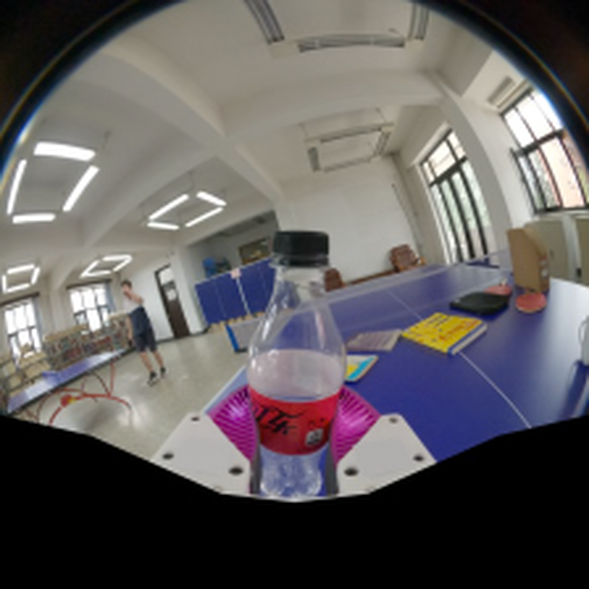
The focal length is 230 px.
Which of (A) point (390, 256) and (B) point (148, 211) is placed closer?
(B) point (148, 211)

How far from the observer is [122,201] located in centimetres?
280.7

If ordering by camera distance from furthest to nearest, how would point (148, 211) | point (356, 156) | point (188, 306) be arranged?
point (188, 306)
point (356, 156)
point (148, 211)

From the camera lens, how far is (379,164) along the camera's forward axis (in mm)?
5529

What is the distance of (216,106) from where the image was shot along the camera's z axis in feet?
7.16

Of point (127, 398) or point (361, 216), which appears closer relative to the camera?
point (127, 398)

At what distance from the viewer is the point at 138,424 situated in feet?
6.35

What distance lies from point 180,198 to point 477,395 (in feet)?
16.03

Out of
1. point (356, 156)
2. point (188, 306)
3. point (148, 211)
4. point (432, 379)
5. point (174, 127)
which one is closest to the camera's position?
point (432, 379)

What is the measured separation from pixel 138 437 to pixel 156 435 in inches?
11.43

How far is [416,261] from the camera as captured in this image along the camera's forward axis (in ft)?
17.90

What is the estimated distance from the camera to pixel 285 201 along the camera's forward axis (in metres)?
5.95

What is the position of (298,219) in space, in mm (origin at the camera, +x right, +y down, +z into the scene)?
(101, -2066, 6187)

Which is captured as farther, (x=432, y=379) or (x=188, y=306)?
(x=188, y=306)

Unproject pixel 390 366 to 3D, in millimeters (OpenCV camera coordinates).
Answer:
(259, 198, 565)

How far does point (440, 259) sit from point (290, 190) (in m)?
4.58

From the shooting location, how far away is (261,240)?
860.8cm

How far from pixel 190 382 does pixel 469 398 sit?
11.846ft

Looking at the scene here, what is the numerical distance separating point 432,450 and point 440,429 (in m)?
0.05

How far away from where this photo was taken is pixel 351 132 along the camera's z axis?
3.21 meters

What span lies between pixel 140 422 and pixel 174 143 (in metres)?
3.89

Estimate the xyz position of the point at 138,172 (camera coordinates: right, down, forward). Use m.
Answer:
(-2.569, -1.992, 2.678)

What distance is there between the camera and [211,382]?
294.9 cm
